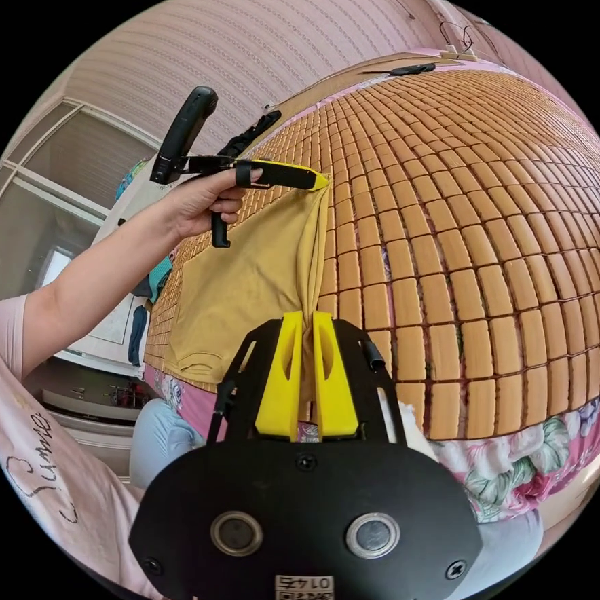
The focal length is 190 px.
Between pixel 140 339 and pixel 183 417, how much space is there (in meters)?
0.648

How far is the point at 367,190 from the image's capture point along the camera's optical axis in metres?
0.194

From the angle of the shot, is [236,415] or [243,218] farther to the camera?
[243,218]

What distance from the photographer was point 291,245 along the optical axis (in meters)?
0.237

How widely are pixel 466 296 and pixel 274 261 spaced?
0.212 m

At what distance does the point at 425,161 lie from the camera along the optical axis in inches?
6.18

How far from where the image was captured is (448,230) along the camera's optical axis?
126 mm

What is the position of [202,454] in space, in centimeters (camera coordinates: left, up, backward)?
(3.0, -4.6, -4.1)

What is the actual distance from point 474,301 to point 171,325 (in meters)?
0.624

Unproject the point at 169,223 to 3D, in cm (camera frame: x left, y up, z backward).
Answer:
(15.8, 9.4, -19.2)

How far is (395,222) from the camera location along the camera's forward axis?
160 mm

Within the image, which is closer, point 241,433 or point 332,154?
point 241,433

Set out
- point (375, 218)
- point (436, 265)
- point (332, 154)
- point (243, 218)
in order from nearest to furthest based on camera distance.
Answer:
point (436, 265) < point (375, 218) < point (332, 154) < point (243, 218)

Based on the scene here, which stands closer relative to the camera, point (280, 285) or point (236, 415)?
point (236, 415)

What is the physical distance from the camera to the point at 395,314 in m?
0.135

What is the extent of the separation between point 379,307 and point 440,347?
5.6 centimetres

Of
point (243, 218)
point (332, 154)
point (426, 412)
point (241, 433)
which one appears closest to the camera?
point (241, 433)

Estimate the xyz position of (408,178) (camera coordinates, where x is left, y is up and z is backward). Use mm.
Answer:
(-116, 135, -165)

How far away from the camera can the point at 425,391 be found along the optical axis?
10.2 cm

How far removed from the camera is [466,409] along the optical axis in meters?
0.080

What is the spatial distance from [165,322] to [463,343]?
0.707 m

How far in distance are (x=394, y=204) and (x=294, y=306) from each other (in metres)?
0.148

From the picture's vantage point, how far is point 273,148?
1.595ft
